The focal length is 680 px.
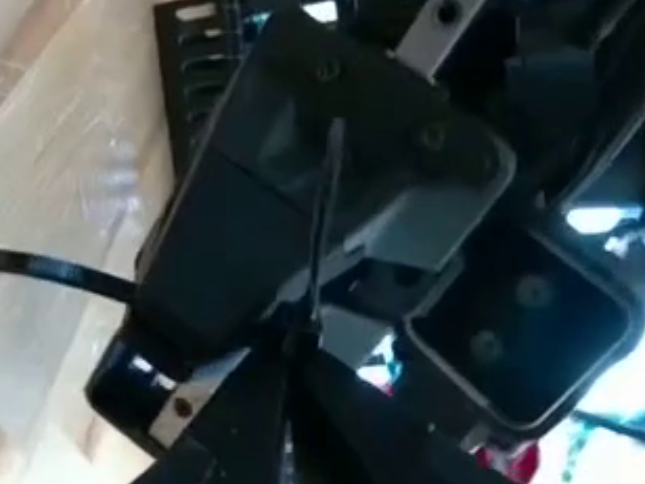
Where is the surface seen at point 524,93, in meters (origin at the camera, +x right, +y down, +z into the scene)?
(0.045, -0.034, 0.163)

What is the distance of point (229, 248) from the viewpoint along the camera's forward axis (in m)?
0.10

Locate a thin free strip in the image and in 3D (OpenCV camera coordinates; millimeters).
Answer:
[336,151], at (2, -17, 129)

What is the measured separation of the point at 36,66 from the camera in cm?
25.6

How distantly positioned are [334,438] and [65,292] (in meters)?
0.21

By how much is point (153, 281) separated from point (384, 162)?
0.06 meters

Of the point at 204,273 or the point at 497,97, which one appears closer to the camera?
the point at 204,273

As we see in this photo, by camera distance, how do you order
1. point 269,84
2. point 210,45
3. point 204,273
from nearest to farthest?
1. point 204,273
2. point 269,84
3. point 210,45

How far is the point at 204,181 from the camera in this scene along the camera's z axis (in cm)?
10.6

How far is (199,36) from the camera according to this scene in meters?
0.39

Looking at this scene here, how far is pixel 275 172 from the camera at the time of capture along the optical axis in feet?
0.38

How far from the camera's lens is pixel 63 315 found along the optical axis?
0.837ft

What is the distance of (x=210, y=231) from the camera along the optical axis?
0.10 meters

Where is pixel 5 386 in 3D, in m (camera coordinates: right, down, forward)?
(-0.107, 0.049, 0.215)

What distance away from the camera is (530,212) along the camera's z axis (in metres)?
0.18

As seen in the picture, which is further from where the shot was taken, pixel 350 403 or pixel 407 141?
pixel 407 141

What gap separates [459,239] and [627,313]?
0.05 meters

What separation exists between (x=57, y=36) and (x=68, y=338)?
0.411 feet
